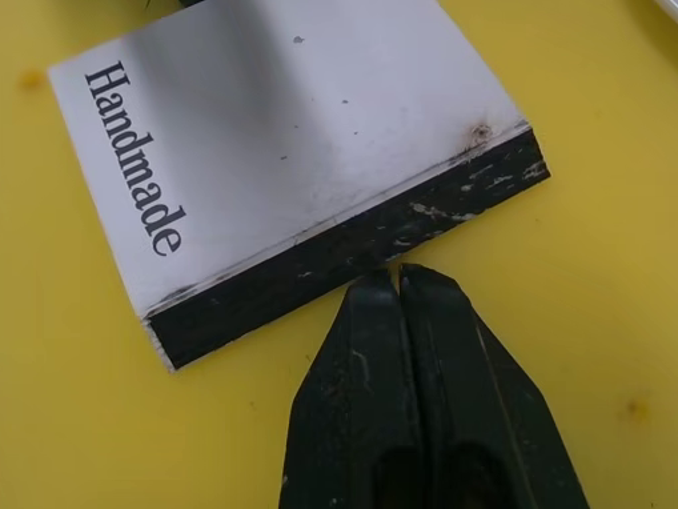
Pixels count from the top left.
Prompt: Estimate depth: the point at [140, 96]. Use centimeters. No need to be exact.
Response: The point at [140, 96] sits about 11 centimeters away.

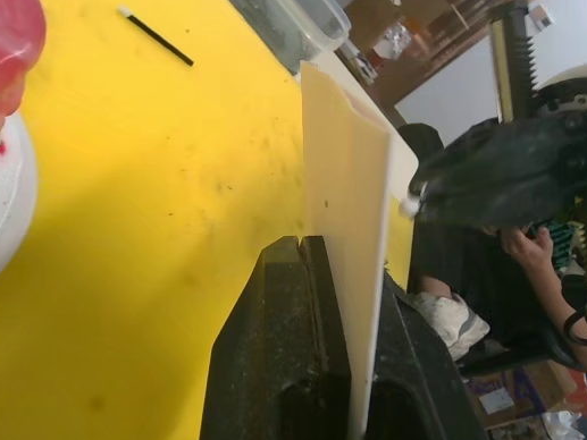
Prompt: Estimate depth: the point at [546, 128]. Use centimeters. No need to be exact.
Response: The point at [546, 128] sits about 14 centimeters away.

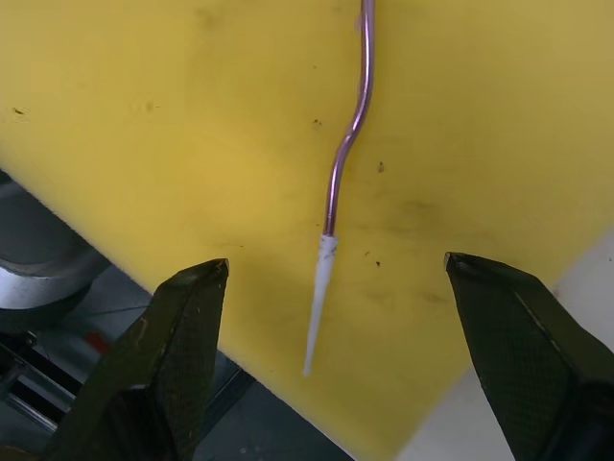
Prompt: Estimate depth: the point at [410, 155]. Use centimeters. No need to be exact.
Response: The point at [410, 155] sits about 10 centimeters away.

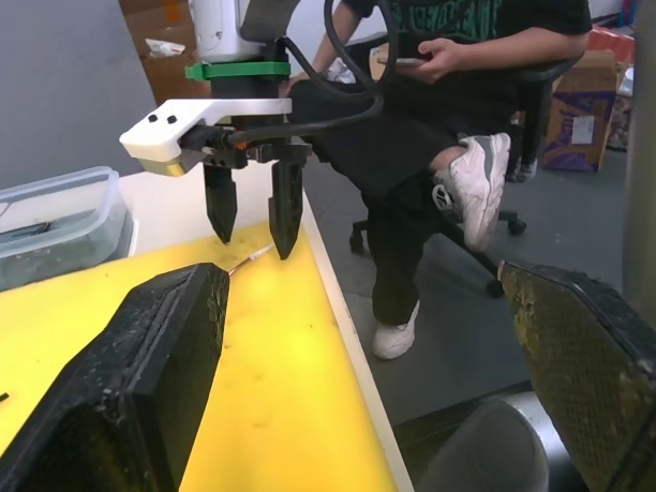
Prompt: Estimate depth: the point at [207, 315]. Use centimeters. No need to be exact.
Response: The point at [207, 315] sits about 8 centimeters away.

